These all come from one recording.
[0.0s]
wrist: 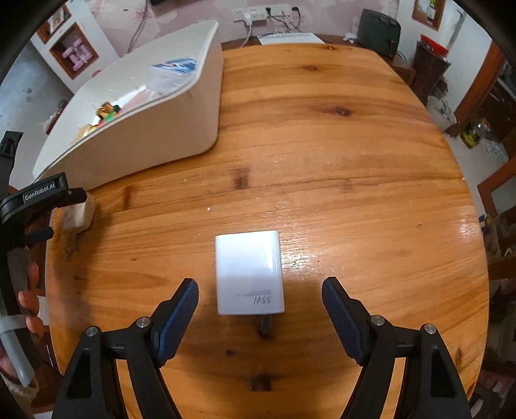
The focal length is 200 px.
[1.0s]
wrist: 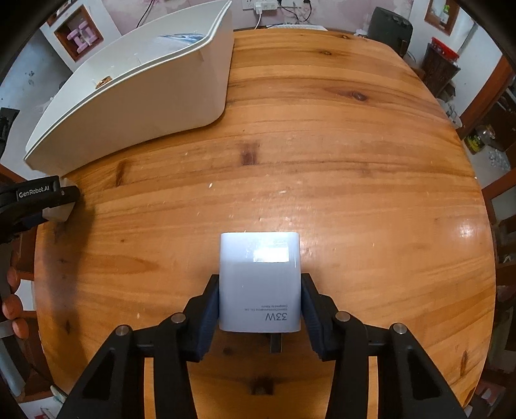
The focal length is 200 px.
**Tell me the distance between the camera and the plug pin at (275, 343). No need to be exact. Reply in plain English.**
Close to 0.10 metres.

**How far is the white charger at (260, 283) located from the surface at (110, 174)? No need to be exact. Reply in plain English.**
About 0.19 metres, straight-line.

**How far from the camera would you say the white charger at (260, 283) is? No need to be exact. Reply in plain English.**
I'd estimate 0.09 metres.

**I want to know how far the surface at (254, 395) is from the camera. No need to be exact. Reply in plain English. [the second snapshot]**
That's 0.10 metres.

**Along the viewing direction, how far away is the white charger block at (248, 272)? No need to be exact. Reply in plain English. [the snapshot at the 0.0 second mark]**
About 0.12 metres from the camera.

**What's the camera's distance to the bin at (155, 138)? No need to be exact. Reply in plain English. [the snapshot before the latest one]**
Approximately 0.14 metres.

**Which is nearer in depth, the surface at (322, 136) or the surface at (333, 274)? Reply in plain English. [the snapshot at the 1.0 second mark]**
That's the surface at (333, 274).

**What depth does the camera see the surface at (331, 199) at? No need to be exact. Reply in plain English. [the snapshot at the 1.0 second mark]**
That's 0.13 metres.

